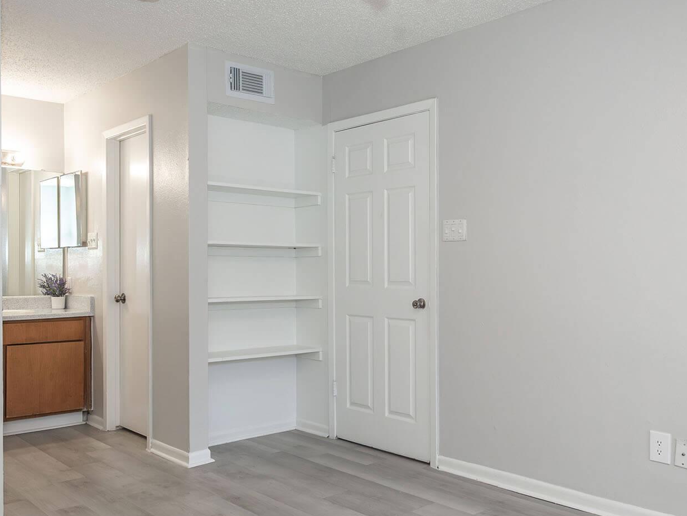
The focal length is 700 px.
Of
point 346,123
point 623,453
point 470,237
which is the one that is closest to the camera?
point 623,453

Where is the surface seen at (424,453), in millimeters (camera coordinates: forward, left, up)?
(4198, -489, -1182)

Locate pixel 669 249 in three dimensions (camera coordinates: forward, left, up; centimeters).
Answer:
(312, -145, 4)

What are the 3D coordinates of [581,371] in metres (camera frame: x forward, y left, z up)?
(3.41, -1.16, -0.55)

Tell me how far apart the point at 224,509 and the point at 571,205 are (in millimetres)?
2271

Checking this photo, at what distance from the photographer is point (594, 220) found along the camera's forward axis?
3.38 meters

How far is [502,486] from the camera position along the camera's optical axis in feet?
12.2

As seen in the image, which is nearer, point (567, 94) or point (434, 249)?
point (567, 94)

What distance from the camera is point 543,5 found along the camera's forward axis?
3603 millimetres

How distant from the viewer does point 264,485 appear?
3769 mm

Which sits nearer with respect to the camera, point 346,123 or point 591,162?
point 591,162

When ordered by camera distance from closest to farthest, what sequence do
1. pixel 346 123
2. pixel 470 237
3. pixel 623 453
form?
pixel 623 453 → pixel 470 237 → pixel 346 123

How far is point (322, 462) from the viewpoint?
4.23m

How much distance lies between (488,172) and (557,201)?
47cm

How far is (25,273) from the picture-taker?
5.49 meters

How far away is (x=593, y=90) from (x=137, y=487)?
3.11 meters

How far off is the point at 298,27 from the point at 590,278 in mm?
2087

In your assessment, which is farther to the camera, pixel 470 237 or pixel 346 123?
pixel 346 123

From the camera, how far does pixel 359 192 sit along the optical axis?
4.64 m

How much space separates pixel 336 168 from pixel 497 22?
149 centimetres

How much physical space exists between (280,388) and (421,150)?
1994 mm

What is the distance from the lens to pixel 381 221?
14.7ft

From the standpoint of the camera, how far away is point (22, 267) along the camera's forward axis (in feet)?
18.0
